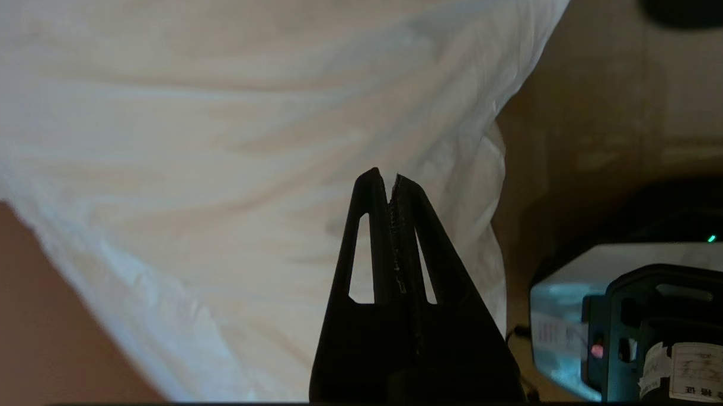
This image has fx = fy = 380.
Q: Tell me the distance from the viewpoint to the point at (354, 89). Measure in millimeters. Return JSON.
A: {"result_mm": 308}
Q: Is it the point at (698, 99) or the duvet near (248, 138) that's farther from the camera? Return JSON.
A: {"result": "point at (698, 99)"}
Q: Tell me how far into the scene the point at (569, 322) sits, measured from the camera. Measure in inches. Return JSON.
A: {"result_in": 28.7}
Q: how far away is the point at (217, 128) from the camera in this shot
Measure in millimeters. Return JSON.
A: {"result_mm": 345}
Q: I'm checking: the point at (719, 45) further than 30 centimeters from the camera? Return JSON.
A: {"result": true}
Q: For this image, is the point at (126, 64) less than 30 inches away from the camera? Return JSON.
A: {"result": true}
